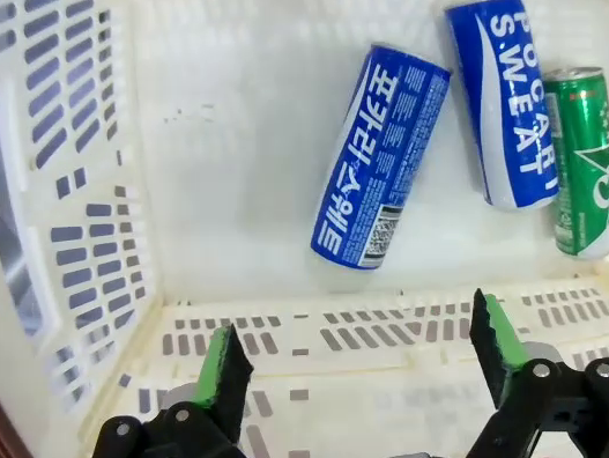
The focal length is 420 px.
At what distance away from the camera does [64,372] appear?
16.9 cm

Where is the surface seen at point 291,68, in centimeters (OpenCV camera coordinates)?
(-0.9, -10.3, 25.5)

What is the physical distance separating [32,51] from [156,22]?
0.12m

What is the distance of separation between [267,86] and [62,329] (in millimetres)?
188

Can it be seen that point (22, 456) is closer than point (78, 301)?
Yes

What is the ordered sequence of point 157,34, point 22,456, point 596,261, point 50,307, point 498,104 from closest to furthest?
1. point 22,456
2. point 50,307
3. point 498,104
4. point 157,34
5. point 596,261

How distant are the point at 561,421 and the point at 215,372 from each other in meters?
0.10

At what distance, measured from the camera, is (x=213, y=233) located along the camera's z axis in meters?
0.30

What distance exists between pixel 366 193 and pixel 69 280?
0.566 feet

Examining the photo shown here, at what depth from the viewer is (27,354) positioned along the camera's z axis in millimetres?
142

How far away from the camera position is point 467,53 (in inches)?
8.47

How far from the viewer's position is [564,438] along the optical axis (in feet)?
0.50

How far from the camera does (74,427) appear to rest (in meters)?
0.17

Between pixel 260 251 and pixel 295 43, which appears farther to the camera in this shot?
pixel 260 251

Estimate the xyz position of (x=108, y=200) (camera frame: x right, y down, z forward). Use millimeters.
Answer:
(-119, -16, 233)

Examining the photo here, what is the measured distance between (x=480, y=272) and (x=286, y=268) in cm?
14.9

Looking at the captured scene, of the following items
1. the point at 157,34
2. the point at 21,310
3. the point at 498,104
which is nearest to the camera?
the point at 21,310

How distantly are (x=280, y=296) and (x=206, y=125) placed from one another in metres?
0.14

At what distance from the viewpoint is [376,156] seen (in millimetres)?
238

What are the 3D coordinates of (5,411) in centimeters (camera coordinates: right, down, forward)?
(-11.4, 6.9, 11.8)

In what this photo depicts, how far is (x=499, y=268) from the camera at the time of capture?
0.30 m

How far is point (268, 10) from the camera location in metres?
0.24

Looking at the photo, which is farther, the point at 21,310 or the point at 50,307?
the point at 50,307
